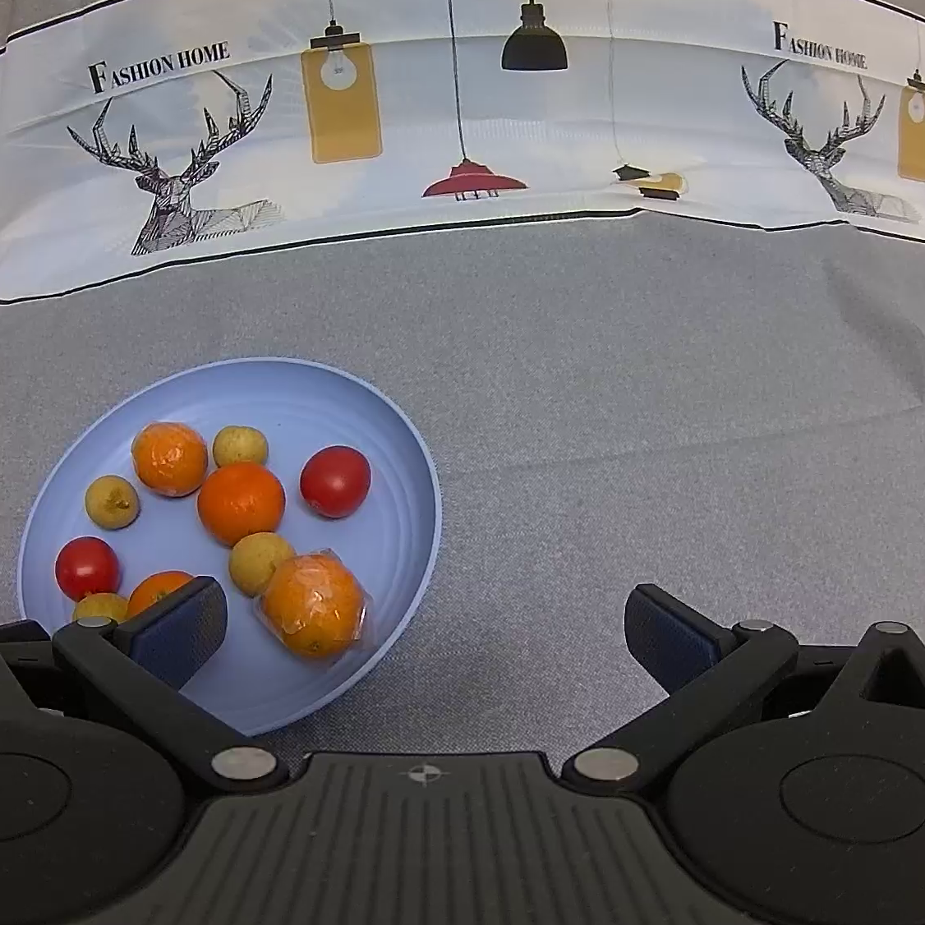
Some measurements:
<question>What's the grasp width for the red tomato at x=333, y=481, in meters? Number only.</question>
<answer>0.03</answer>
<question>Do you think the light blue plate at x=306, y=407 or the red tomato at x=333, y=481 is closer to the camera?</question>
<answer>red tomato</answer>
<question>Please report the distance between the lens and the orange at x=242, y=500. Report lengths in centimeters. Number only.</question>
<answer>25</answer>
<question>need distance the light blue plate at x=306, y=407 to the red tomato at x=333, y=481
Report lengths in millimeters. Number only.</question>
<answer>60</answer>
